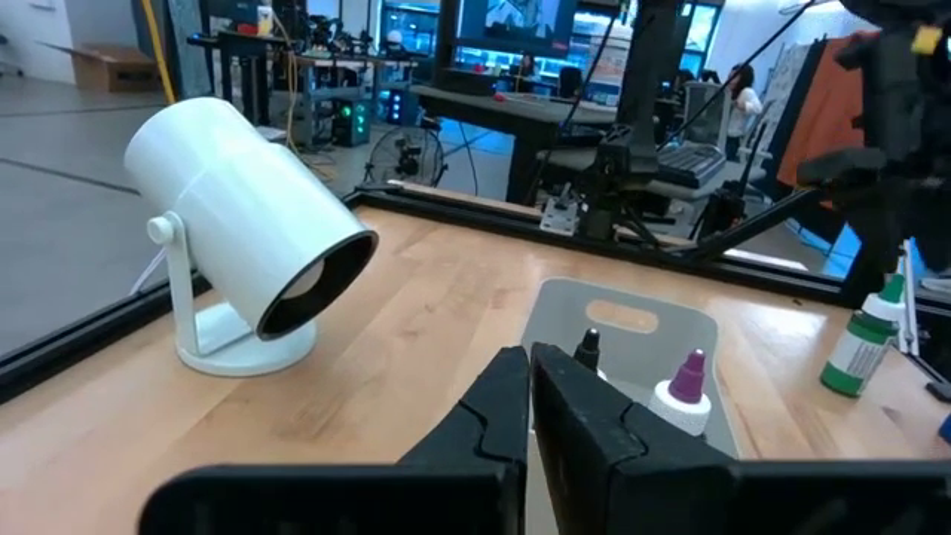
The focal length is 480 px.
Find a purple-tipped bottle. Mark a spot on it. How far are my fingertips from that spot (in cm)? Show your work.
Where the fingertips would meet: pixel (523, 357), depth ≈ 11.0 cm
Purple-tipped bottle: pixel (685, 388), depth ≈ 23.5 cm
Forward = object depth - fingertip depth = 23.5 - 11.0 = 12.5 cm
Right of the fingertips ≈ 9.1 cm
Down from the fingertips ≈ 3.8 cm
Distance = √(forward² + right² + down²) = √(12.5² + 9.1² + 3.8²) = 15.9 cm
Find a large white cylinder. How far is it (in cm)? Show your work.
Position in the image: (283, 247)
Opposite edges: (191, 255), (296, 159)
Span in pixels = √((296 - 191)² + (255 - 159)²) = 142 px
Physical span ≈ 9.6 cm
Distance from the camera = focal length × physical span / span in pixels = 480 × 9.6 / 142 = 32.5 cm
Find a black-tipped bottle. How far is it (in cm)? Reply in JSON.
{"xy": [589, 348], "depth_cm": 23.9}
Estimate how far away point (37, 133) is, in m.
3.699
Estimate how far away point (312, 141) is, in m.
4.131
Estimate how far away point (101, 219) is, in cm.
246.2
